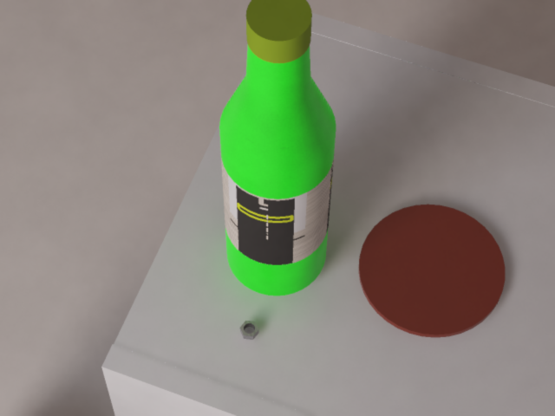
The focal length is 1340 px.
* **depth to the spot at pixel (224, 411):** 760 mm.
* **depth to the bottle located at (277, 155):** 667 mm.
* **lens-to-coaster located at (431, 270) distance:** 801 mm.
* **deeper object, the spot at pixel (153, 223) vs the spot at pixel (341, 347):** The spot at pixel (153, 223).
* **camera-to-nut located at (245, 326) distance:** 784 mm.
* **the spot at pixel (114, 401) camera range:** 818 mm.
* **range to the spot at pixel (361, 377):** 771 mm.
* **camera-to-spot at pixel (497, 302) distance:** 791 mm.
